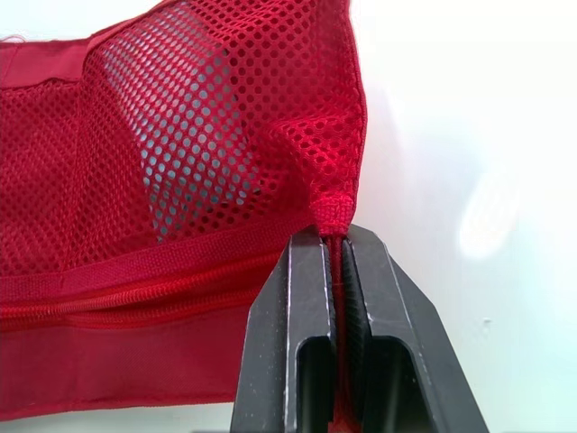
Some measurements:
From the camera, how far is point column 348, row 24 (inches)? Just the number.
4.2
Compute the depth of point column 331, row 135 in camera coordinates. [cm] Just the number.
9.7
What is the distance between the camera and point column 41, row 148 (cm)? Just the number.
15.5
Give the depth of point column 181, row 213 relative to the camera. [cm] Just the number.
12.2
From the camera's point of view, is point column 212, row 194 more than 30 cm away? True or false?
False
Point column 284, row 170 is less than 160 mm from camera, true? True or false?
True
